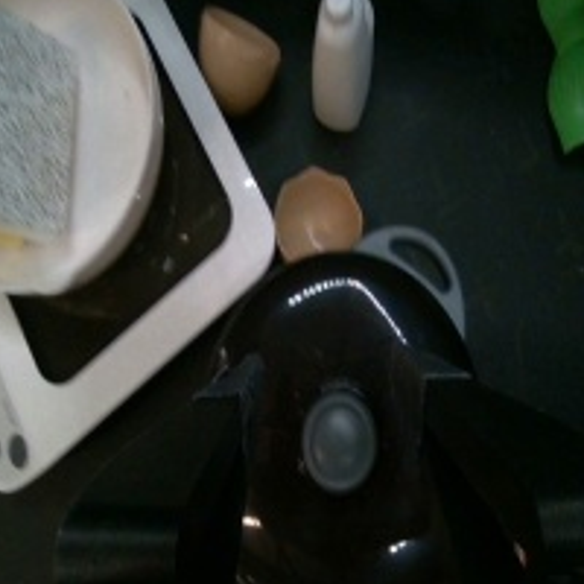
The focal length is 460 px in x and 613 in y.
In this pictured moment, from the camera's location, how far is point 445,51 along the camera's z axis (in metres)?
0.28

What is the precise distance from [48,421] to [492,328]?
9.26 inches

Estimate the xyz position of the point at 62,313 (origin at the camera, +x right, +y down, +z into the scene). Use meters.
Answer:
(-0.120, 0.009, 0.242)

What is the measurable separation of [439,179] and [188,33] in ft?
0.58

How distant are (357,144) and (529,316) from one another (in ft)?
0.40

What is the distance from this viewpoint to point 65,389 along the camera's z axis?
0.23 m

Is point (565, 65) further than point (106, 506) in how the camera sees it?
Yes

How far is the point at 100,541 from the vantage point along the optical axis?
71 mm

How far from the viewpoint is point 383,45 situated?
0.943 feet

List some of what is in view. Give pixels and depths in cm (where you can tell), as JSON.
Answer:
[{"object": "pan", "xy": [118, 121]}, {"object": "white bottle", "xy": [348, 39], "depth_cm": 21.7}, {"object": "white hob", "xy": [112, 290], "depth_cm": 24.1}]

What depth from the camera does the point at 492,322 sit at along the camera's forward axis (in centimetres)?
25.0

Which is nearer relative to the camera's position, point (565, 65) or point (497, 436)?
point (497, 436)

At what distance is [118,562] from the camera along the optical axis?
0.230ft

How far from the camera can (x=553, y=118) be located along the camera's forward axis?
26.6 cm

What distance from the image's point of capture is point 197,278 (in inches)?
9.24

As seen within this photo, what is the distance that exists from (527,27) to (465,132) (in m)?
0.07

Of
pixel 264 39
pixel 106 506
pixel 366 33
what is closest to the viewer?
pixel 106 506

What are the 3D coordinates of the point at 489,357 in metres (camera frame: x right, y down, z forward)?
(0.108, 0.027, 0.246)
